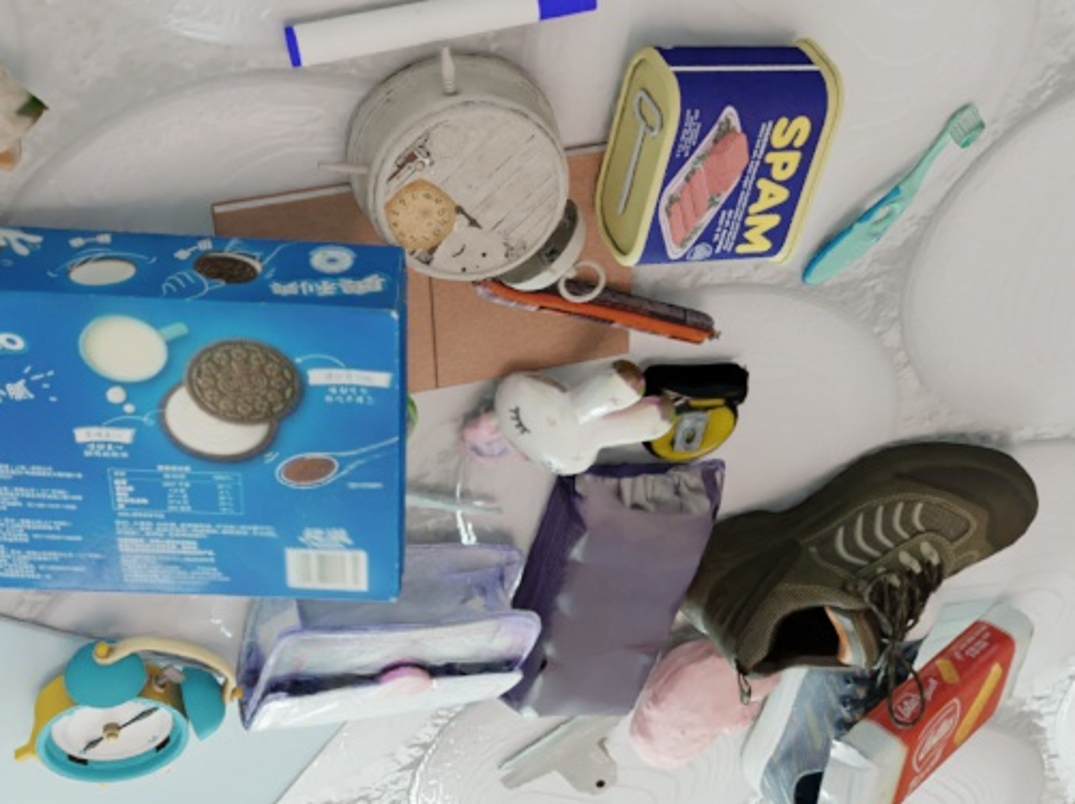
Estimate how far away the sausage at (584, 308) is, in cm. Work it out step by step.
Edge pixels: (477, 281), (717, 332)
Real size ≈ 12.9 cm
Size in pixels = √((717 - 477)² + (332 - 281)²) = 245 px
Focal length ≈ 1970 px
Distance from the camera = focal length · real size / size in pixels = 1970 · 12.9 / 245 = 103.7 cm
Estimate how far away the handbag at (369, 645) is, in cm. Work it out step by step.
Edge pixels: (239, 661), (540, 618)
Real size ≈ 17.7 cm
Size in pixels = √((540 - 239)² + (661 - 618)²) = 304 px
Distance from the camera = focal length · real size / size in pixels = 1970 · 17.7 / 304 = 114.7 cm
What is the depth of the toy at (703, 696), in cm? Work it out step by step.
Edge pixels: (713, 642), (651, 767)
Real size ≈ 9.2 cm
Size in pixels = √((713 - 651)² + (767 - 642)²) = 140 px
Distance from the camera = focal length · real size / size in pixels = 1970 · 9.2 / 140 = 129.5 cm
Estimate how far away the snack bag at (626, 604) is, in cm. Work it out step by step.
Edge pixels: (646, 464), (559, 717)
Real size ≈ 16.1 cm
Size in pixels = √((646 - 559)² + (717 - 464)²) = 268 px
Distance from the camera = focal length · real size / size in pixels = 1970 · 16.1 / 268 = 118.3 cm
